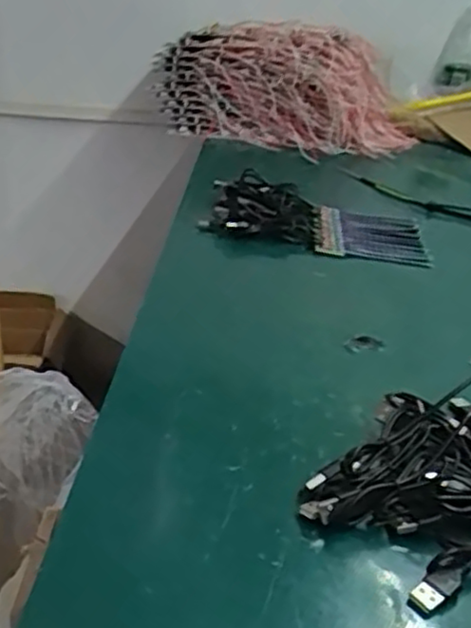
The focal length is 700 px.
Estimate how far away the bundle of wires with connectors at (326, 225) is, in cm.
84.9
